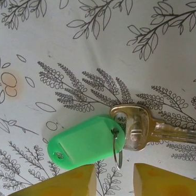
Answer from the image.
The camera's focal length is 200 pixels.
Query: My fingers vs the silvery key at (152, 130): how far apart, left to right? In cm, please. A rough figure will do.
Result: 2 centimetres to the right
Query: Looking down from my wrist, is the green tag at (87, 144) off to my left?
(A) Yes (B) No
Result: A
